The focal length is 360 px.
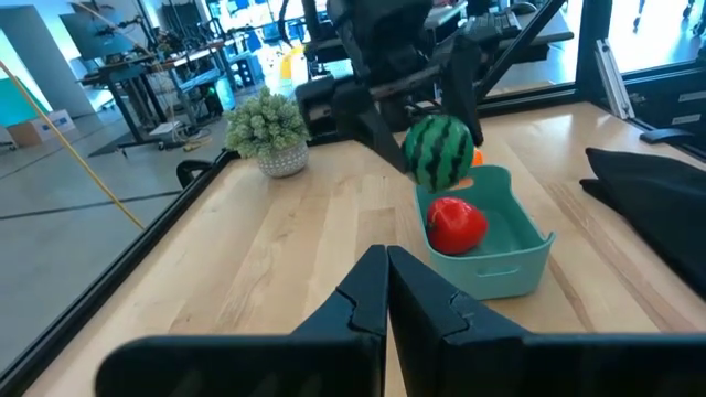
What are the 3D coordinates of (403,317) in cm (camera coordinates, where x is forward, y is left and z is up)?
(8.4, -1.1, -2.7)

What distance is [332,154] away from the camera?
673 mm

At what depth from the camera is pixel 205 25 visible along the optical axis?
4089 millimetres

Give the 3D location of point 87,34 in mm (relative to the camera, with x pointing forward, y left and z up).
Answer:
(3374, 2560, 1599)

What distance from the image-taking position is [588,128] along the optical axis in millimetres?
561

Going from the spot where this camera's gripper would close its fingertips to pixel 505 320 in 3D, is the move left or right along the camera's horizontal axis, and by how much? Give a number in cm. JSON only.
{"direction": "right", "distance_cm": 1.7}

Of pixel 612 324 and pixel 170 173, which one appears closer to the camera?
pixel 612 324

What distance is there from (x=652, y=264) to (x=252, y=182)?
56.1 centimetres

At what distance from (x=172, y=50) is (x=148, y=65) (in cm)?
33.9

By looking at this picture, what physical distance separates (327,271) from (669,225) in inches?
13.05

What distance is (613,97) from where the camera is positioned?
0.59 meters

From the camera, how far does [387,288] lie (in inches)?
3.10

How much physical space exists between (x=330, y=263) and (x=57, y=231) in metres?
3.08

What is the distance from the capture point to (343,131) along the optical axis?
12.28 inches

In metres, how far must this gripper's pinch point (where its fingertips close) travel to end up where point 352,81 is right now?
0.22

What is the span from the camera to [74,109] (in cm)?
486.2

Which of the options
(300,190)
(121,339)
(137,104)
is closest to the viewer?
(121,339)

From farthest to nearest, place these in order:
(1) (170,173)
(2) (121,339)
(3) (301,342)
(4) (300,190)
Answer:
(1) (170,173) → (4) (300,190) → (2) (121,339) → (3) (301,342)

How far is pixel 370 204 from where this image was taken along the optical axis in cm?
49.5

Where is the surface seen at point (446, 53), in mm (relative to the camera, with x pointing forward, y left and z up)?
(311, -79, 130)

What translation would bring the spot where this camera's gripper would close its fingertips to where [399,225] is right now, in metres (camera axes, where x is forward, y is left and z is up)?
(0.327, -0.044, -0.009)

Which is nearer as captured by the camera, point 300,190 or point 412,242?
point 412,242

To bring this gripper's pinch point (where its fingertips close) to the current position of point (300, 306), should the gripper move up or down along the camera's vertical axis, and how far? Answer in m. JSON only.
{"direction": "down", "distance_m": 0.084}

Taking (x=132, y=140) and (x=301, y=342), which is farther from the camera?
(x=132, y=140)

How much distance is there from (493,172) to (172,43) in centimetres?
434.3

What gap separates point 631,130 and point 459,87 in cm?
40.6

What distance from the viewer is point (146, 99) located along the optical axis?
12.806 ft
